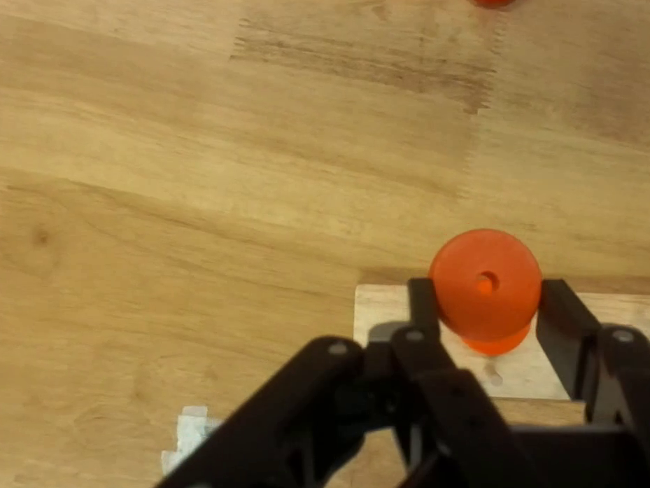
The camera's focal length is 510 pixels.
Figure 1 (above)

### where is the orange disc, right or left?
right

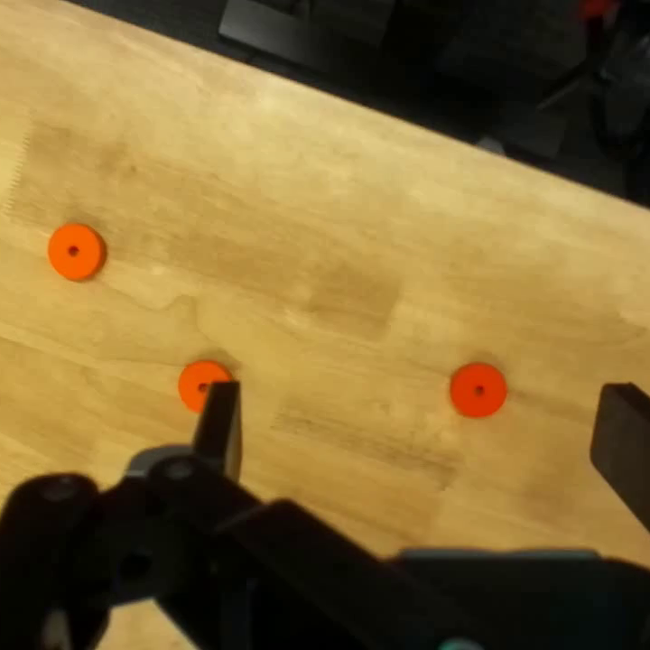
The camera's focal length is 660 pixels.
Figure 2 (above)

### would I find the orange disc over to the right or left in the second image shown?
left

